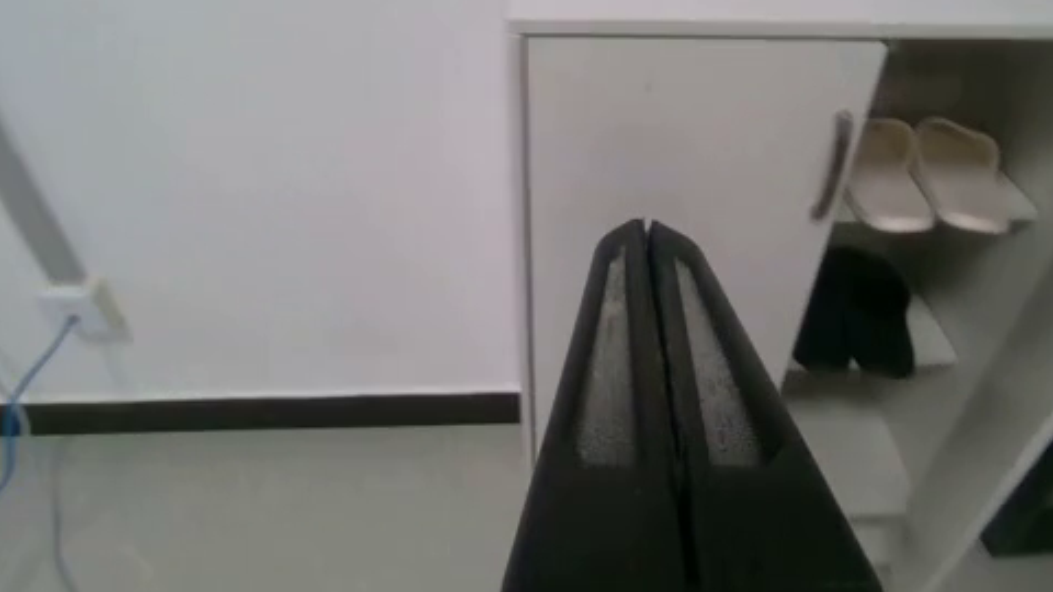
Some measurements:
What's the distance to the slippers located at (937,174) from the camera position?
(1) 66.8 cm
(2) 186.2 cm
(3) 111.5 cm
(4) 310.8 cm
(1) 66.8 cm

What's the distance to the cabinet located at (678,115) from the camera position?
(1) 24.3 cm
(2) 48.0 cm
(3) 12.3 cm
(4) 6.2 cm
(2) 48.0 cm

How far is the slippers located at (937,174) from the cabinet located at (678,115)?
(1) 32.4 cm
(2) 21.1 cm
(1) 32.4 cm

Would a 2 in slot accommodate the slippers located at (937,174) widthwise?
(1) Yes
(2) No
(2) No

